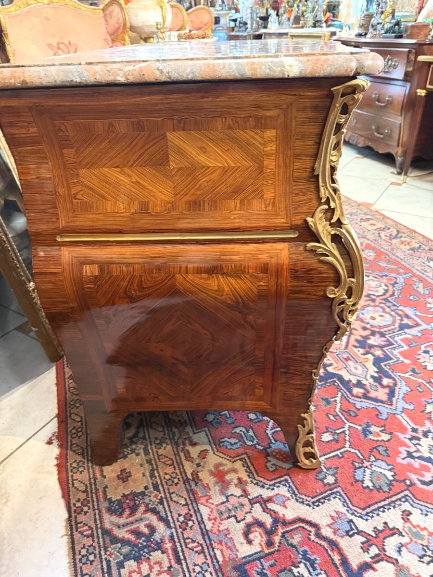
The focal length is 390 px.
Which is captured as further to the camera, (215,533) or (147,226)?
(215,533)

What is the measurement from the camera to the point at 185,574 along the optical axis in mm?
811

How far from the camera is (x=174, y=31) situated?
2330 millimetres

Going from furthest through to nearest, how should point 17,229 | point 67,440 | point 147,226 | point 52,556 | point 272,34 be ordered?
1. point 272,34
2. point 17,229
3. point 67,440
4. point 52,556
5. point 147,226

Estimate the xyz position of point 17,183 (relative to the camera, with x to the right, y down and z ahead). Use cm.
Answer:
(-65, -34, 127)

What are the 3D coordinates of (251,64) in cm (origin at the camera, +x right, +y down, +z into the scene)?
(5, -30, 52)

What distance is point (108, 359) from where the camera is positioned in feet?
2.66

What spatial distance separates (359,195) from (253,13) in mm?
2738

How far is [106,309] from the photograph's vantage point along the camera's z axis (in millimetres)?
730

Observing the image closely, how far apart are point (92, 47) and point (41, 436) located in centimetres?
147

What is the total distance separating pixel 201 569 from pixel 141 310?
0.57 meters

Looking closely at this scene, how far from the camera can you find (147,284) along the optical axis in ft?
2.29

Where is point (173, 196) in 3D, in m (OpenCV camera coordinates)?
(-0.07, -0.15, 0.64)

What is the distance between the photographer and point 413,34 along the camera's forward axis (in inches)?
91.6

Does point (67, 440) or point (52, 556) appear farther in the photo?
point (67, 440)

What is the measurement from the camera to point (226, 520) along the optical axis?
35.1 inches

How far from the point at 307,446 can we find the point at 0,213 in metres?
1.16

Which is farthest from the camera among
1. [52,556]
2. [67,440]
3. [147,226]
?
[67,440]

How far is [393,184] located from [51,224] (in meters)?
2.50

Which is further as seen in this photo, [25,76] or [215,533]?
[215,533]

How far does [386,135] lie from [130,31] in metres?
1.82

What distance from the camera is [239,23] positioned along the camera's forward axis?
417 cm

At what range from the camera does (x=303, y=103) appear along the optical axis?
1.83 feet
